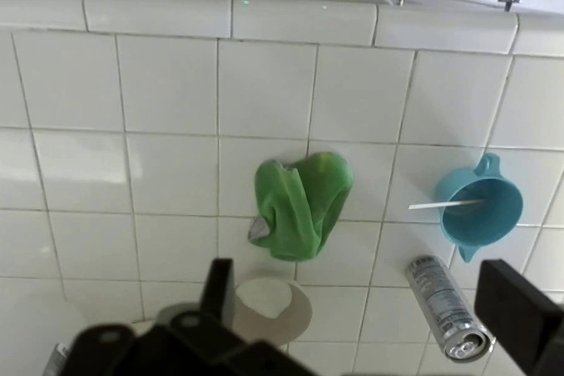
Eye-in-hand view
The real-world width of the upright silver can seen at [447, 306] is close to 2.1 inches.
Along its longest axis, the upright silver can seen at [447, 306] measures 6.1 inches.
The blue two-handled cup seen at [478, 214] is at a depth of 23.5 inches.
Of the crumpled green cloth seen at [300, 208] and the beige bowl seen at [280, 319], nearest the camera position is the crumpled green cloth.
